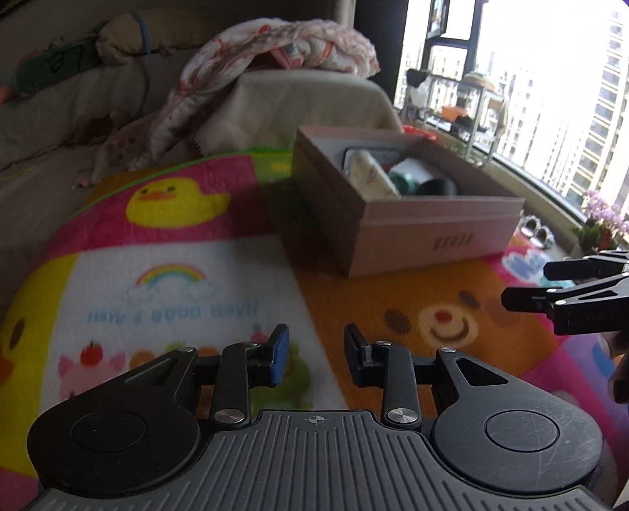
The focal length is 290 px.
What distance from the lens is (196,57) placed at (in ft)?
1.317

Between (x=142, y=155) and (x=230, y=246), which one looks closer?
(x=230, y=246)

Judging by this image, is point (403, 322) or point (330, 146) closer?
point (403, 322)

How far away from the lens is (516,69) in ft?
5.250

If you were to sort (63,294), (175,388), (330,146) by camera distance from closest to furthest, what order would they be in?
1. (175,388)
2. (63,294)
3. (330,146)

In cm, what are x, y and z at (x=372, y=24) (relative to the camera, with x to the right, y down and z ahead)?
(19.5, -80.0, 75.0)

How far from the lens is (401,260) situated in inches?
9.19

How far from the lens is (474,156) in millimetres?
2031

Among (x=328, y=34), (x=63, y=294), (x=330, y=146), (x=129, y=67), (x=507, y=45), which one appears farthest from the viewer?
(x=507, y=45)

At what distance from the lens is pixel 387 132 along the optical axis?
36.5cm

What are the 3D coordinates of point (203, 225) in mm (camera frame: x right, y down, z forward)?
(-107, -32, 267)

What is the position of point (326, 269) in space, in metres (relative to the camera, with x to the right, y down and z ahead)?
(0.009, 0.008, 0.236)

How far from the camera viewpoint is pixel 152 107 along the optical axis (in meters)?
0.797

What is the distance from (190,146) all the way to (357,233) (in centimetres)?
35.6

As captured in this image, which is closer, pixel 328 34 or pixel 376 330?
pixel 376 330

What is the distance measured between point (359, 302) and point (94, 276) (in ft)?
0.703

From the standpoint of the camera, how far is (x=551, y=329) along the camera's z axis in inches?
7.76

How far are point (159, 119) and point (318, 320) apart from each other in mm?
427

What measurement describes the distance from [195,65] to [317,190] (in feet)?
1.230

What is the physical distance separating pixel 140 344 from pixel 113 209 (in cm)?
19.6

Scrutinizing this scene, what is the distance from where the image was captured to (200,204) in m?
0.297

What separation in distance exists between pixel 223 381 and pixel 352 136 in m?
0.349

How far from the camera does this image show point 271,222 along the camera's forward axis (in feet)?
0.925
